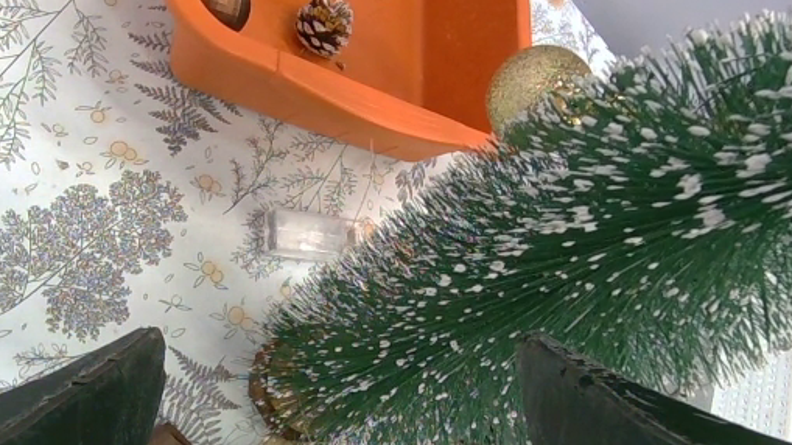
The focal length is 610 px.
1. If the camera's near clipping plane were pushed steadily outward, which of the pine cone or the gold ball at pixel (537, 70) would get clipped first?
The gold ball.
2. With only leftward moves allowed in the camera's view, which of the pine cone or the tree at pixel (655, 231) should be moved to close the gap between them?
The tree.
3. Is the list [the pine cone, the tree] already sorted by image x from smallest to largest, with x growing rightward?
Yes.
